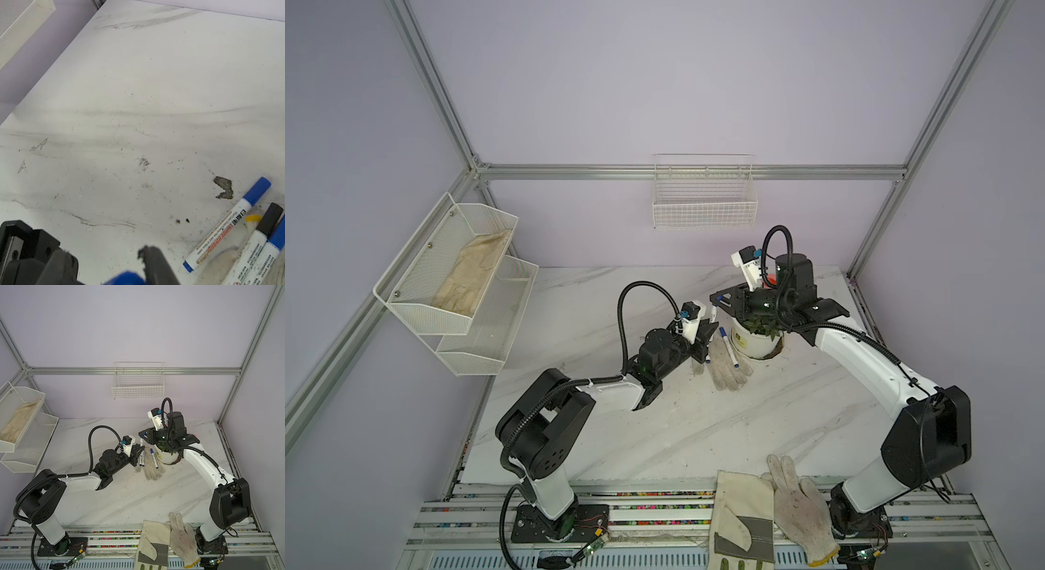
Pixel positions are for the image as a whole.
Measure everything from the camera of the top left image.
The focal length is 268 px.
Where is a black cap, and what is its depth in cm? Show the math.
Pixel: (270, 214)
Edge pixels: (261, 233), (279, 205)
Size in pixels = sqrt((279 - 261)^2 + (233 - 205)^2) = 33 px
Physical size: about 3.4 cm
Distance from the camera = focal length * physical size / size in pixels = 268 * 3.4 / 33 = 27.6 cm
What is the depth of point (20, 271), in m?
0.15
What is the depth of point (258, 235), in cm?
28.4
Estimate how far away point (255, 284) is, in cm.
26.8
